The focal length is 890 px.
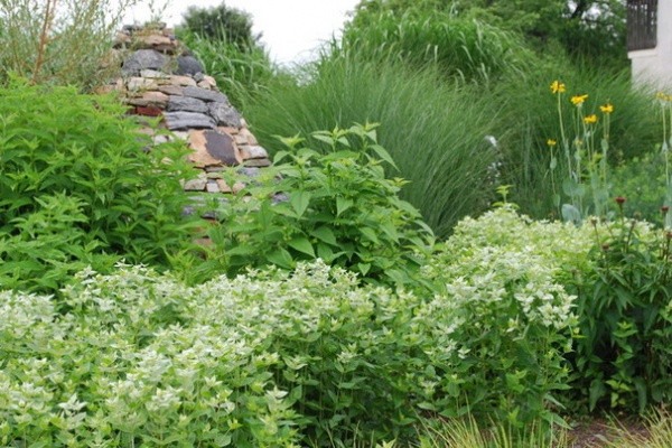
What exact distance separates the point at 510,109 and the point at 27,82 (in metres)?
5.49

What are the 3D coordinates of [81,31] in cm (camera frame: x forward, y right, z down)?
(665, -191, -144)

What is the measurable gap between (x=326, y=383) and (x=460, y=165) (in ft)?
16.1

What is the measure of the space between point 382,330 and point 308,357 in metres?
0.45

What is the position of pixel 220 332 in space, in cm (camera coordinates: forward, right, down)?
(282, -37, 34)

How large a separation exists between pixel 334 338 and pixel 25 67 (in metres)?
4.70

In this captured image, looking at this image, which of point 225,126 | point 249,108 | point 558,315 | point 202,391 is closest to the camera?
point 202,391

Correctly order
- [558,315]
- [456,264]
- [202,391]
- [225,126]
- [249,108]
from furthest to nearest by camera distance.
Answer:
[249,108] → [225,126] → [456,264] → [558,315] → [202,391]

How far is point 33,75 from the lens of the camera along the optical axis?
253 inches

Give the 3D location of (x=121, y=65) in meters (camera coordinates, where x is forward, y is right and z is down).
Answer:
(7.11, -1.72, -1.27)

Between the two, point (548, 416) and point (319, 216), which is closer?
point (548, 416)

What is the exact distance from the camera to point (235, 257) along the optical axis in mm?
4312

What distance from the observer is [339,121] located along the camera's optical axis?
24.3ft

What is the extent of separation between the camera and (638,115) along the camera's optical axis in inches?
374

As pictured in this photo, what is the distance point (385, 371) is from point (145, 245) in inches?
85.6

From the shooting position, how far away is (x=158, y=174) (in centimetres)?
511

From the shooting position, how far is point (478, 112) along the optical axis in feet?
29.7

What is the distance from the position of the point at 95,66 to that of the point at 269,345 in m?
4.63

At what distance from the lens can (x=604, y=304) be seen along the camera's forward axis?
4078 millimetres

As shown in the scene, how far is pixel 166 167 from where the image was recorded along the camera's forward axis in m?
5.09

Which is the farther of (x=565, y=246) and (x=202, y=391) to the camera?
(x=565, y=246)

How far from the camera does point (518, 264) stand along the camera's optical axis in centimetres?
323

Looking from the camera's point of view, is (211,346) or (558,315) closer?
(211,346)
